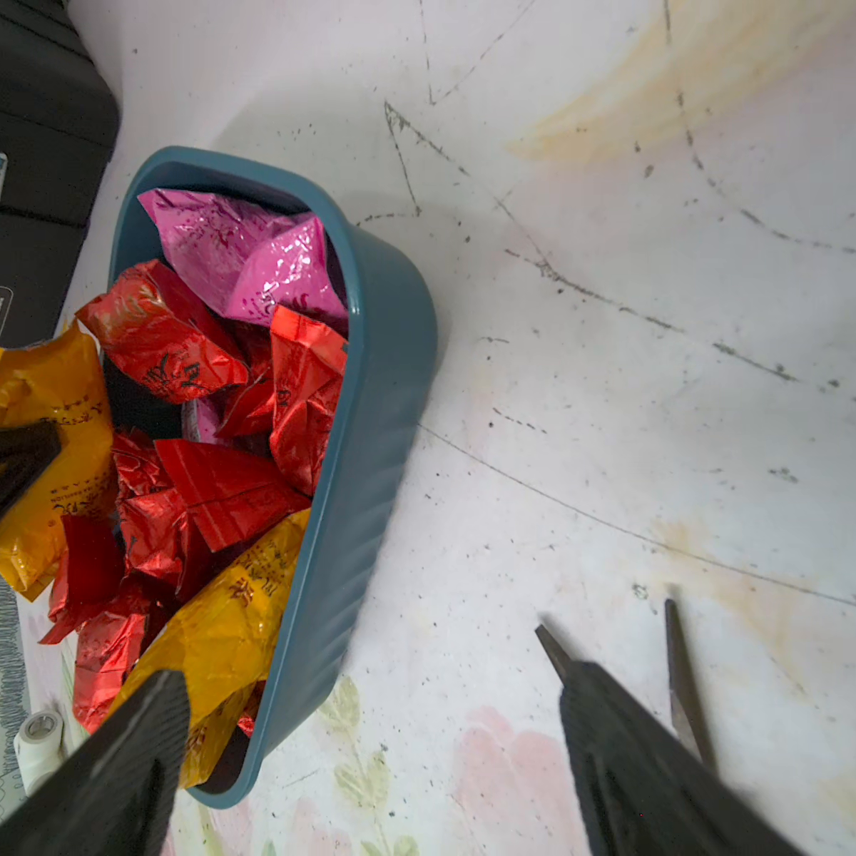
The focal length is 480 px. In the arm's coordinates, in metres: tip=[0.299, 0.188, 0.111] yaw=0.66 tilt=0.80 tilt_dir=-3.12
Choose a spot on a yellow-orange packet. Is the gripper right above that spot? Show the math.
Yellow-orange packet: at (217, 640)
Going straight down, the gripper lands at: (551, 569)
Gap right in the picture: about -0.094 m
Gap up in the picture: about -0.027 m
Picture right, in the arm's axes = (cos(yaw), sin(yaw)) = (cos(0.66), sin(0.66)) = (0.790, 0.613)
Picture up, in the arm's axes = (-sin(yaw), cos(yaw)) = (-0.613, 0.790)
Move = gap right * picture right + gap up * picture up = -0.094 * (0.790, 0.613) + (-0.027) * (-0.613, 0.790) = (-0.058, -0.079) m
Target = tip + move = (0.299, 0.188) + (-0.058, -0.079) = (0.241, 0.109) m
Length of the move = sqrt((-0.058)^2 + (-0.079)^2) = 0.098 m
Lined up (within 0.02 m)? 0.098 >= 0.02, so no
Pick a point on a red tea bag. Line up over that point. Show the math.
Red tea bag: at (150, 322)
Going straight down, the gripper lands at: (551, 569)
Gap right in the picture: about -0.137 m
Gap up in the picture: about 0.085 m
Picture right, in the arm's axes = (cos(yaw), sin(yaw)) = (cos(0.66), sin(0.66)) = (0.790, 0.613)
Picture up, in the arm's axes = (-sin(yaw), cos(yaw)) = (-0.613, 0.790)
Move = gap right * picture right + gap up * picture up = -0.137 * (0.790, 0.613) + 0.085 * (-0.613, 0.790) = (-0.160, -0.017) m
Target = tip + move = (0.299, 0.188) + (-0.160, -0.017) = (0.139, 0.171) m
Length of the move = sqrt((-0.160)^2 + (-0.017)^2) = 0.161 m
Already lined up (within 0.02 m)? 0.161 >= 0.02, so no
